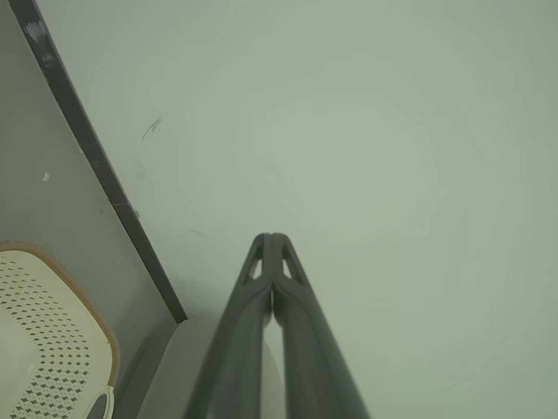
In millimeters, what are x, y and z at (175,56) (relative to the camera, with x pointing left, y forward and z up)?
(169, 470, 251)

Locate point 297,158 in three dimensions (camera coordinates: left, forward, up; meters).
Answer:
(-0.034, 0.529, 0.093)

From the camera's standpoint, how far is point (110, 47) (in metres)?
0.475

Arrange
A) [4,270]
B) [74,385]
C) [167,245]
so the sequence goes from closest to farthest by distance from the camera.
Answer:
[4,270]
[74,385]
[167,245]

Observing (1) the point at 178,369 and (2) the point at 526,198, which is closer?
(2) the point at 526,198

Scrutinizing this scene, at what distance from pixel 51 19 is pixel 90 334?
518 millimetres

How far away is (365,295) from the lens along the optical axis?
2.205 ft

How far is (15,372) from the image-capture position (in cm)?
40.1

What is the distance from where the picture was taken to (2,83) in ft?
1.406

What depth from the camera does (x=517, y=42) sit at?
1.269ft

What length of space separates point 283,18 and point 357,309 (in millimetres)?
628

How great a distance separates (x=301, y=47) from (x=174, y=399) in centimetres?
68.7

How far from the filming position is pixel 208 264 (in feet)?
2.318

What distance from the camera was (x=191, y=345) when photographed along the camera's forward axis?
2.197 feet

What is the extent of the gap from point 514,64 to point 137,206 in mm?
729

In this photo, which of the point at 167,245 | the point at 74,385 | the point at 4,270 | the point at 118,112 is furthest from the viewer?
the point at 167,245

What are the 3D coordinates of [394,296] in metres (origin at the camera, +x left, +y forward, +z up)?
(-0.273, 0.656, -0.204)

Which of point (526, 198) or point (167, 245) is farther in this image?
point (167, 245)

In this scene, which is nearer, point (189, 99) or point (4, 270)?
point (4, 270)

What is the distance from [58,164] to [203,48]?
0.346 metres

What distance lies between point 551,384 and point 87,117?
4.354ft

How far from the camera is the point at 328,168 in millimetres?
528

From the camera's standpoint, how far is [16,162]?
444mm
